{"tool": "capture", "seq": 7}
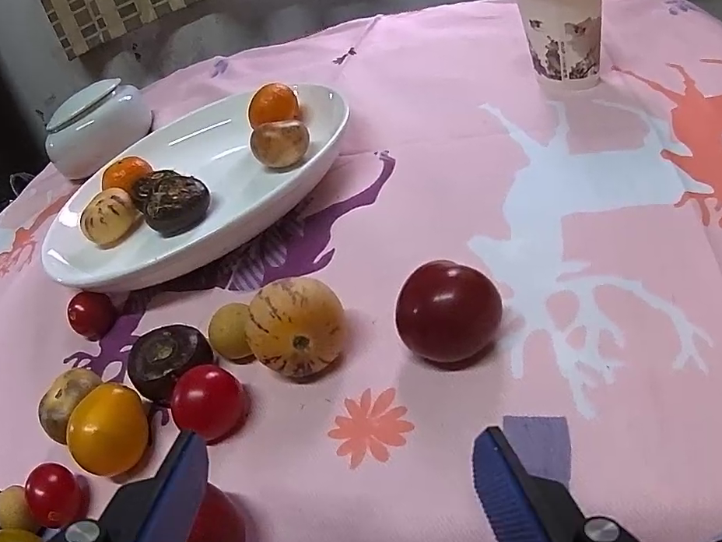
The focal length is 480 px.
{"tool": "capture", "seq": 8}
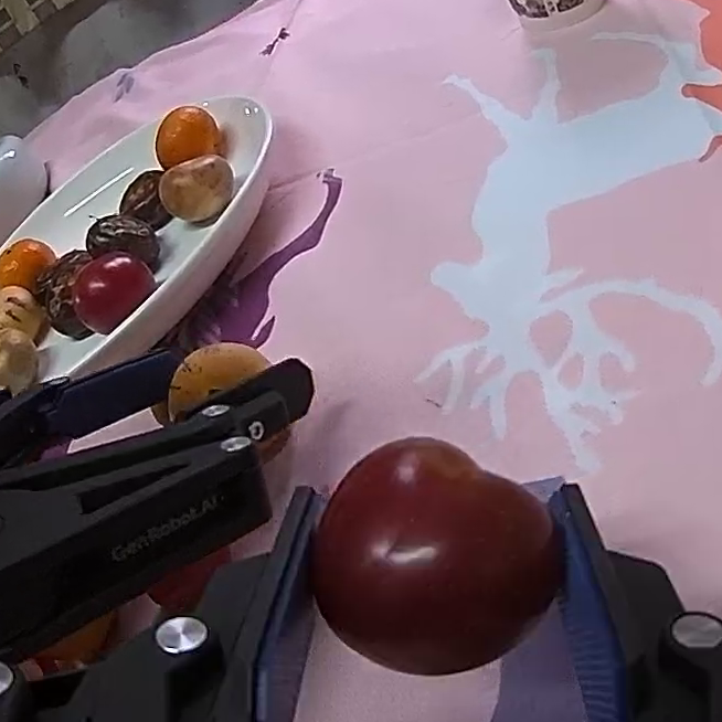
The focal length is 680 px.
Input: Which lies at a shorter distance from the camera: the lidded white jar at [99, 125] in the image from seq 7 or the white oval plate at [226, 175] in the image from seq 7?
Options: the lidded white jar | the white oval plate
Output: the white oval plate
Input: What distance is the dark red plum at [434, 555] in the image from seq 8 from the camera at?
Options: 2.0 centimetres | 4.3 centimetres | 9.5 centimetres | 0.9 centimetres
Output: 9.5 centimetres
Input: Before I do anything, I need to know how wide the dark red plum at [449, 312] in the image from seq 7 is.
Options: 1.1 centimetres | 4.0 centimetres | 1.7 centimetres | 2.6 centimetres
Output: 4.0 centimetres
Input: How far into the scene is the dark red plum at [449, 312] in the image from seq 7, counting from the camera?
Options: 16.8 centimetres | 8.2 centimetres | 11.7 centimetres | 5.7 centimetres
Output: 16.8 centimetres
